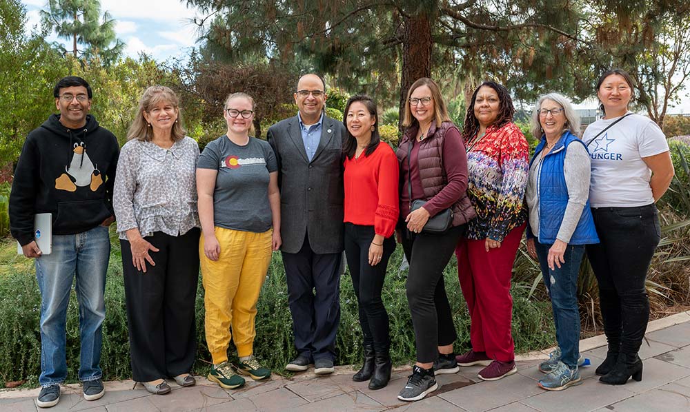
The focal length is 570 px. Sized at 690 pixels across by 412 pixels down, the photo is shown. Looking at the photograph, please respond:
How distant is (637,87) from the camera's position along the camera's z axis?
26.5ft

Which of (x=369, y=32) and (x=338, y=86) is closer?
(x=369, y=32)

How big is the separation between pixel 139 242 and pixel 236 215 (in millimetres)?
589

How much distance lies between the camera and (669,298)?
5.30 metres

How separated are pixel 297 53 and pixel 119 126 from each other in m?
6.04

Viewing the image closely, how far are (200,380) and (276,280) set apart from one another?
3.85ft

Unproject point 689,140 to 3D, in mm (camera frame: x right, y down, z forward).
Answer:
(7220, -1380, 11914)

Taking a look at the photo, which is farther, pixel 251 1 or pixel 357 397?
pixel 251 1

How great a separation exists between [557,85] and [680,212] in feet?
9.49

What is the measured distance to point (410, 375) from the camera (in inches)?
140

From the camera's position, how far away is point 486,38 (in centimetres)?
757

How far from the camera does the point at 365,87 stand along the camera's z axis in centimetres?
958

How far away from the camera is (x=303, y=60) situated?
8.54 m

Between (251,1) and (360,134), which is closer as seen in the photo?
(360,134)

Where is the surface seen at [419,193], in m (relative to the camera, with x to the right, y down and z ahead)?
(0.45, -0.07, 3.42)

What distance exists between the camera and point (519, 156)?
3363 millimetres

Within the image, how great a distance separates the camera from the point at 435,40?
7.93 metres

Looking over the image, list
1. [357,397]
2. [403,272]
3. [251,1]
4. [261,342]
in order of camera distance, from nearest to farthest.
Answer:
[357,397] → [261,342] → [403,272] → [251,1]

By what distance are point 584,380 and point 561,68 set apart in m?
4.96

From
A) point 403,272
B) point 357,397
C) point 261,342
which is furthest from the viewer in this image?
point 403,272

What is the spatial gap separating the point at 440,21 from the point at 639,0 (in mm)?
2272

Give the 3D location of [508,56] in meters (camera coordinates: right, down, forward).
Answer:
(2.22, -2.03, 7.74)

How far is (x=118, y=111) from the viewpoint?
1477 cm
